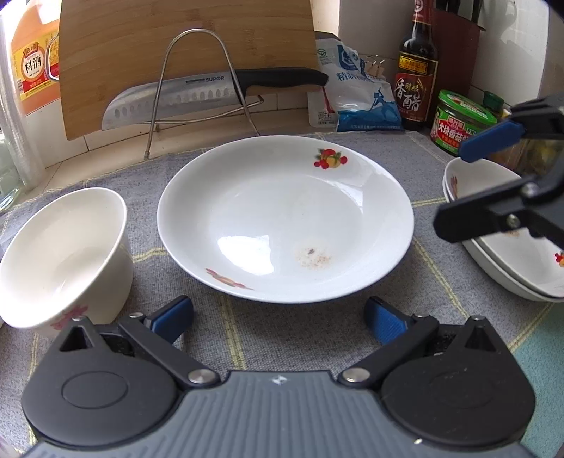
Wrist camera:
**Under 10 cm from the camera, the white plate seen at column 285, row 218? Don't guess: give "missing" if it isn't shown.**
No

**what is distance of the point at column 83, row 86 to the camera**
Around 21.8 cm

